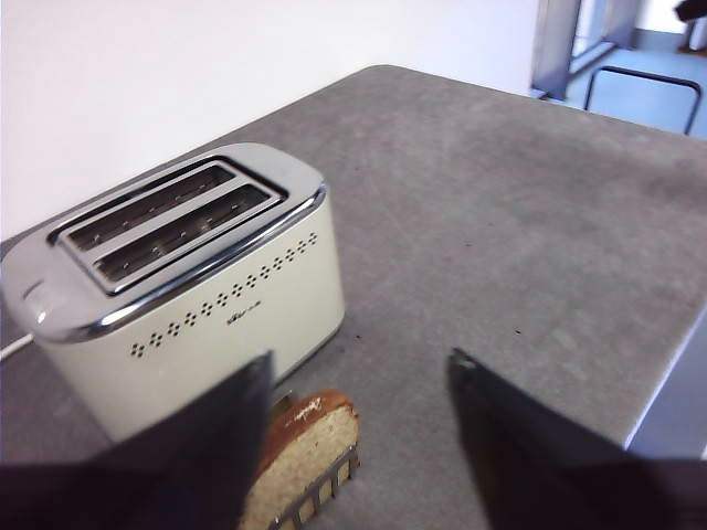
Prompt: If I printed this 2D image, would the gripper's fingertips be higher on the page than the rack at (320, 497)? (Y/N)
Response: Y.

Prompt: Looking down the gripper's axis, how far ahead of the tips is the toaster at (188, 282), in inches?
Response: Around 8.3in to go.

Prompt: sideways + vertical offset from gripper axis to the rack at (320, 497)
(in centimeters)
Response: The alignment correction needed for the rack at (320, 497) in the tool frame is 3.2cm left and 23.5cm down.

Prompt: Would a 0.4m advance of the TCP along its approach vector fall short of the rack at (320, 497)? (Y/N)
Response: N

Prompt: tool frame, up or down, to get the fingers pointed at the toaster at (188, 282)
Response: In the gripper's frame, the vertical direction toward the toaster at (188, 282) is down.

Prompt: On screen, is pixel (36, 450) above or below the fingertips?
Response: In the 2D image, pixel (36, 450) is below the fingertips.

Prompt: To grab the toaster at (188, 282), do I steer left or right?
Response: Left, I think.

